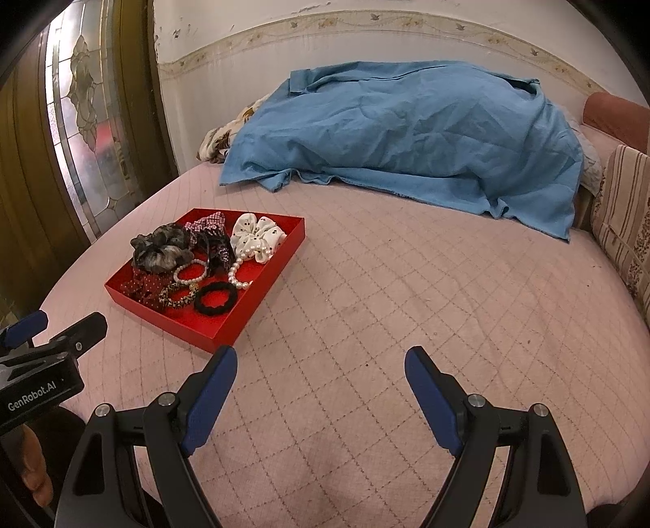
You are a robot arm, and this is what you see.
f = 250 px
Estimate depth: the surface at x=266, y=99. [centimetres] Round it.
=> 67 cm
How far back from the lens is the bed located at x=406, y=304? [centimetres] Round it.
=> 28 cm
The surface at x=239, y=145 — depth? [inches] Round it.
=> 24 in
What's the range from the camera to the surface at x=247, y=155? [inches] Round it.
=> 24 in
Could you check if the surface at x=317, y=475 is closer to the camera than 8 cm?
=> no
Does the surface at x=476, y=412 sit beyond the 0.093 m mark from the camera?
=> no
